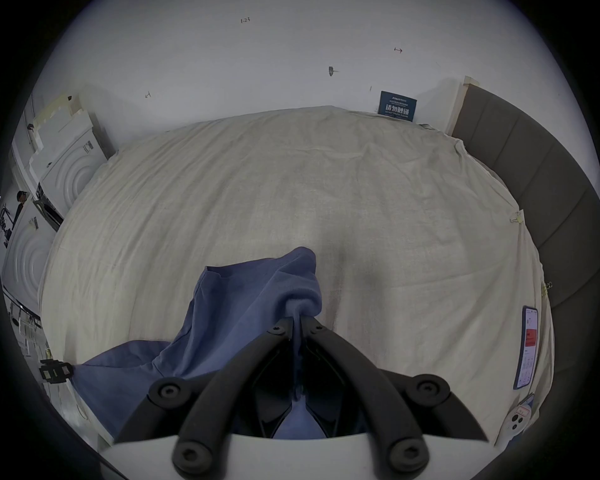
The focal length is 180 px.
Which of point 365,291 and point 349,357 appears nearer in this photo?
point 349,357

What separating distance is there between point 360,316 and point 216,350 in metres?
0.165

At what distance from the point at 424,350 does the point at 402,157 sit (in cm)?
40.3

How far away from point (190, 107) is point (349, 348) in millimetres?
1090

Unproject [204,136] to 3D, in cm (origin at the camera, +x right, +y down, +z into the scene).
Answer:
(-33.3, -36.1, 49.9)

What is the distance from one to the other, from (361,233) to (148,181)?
54.6 cm

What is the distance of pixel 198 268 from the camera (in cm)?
22.3

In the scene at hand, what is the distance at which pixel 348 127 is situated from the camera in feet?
1.532

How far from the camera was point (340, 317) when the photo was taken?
0.186 meters

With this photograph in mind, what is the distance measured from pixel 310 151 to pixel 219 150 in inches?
9.71

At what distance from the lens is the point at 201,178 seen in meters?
0.341

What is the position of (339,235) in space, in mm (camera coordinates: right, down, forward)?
(55, -6, 244)

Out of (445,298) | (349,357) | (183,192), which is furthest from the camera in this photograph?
(183,192)

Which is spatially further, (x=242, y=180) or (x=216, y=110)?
(x=216, y=110)

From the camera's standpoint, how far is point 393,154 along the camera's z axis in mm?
368

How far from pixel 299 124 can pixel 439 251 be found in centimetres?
51.9

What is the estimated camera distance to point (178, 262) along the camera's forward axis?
229 mm

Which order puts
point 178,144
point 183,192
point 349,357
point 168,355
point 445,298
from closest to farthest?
1. point 349,357
2. point 168,355
3. point 445,298
4. point 183,192
5. point 178,144

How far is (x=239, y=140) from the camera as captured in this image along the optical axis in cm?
44.2

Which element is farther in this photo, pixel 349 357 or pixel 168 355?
pixel 168 355

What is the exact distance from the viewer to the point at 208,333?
0.167 m

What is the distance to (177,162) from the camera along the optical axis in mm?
401

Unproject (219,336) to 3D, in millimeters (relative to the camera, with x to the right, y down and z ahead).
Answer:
(-90, 108, 167)
